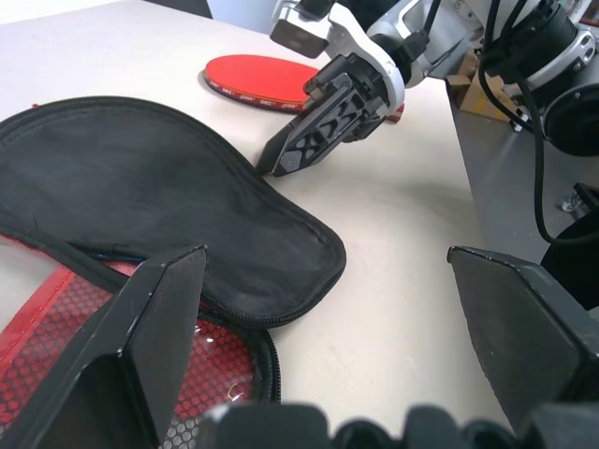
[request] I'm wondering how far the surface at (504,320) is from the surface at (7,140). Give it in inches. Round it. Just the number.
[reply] 13
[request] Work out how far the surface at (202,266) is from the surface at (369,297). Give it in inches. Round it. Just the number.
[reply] 7
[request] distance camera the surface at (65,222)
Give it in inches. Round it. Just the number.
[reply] 9
